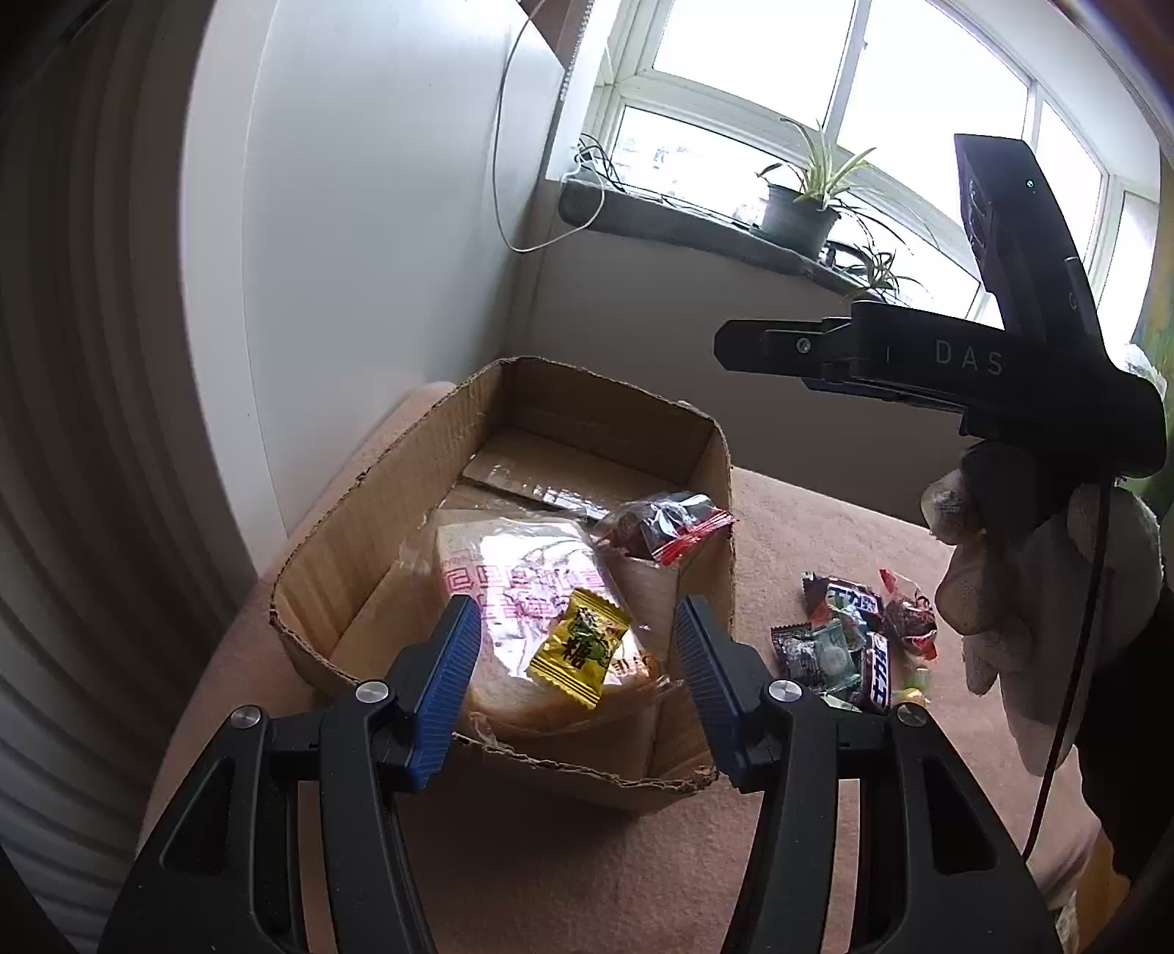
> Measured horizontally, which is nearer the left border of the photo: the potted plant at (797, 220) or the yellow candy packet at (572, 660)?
the yellow candy packet
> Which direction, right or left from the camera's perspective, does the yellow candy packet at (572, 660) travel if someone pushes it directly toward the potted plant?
right
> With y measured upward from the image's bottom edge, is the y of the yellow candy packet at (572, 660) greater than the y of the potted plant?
no
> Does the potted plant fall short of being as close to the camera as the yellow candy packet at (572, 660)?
yes
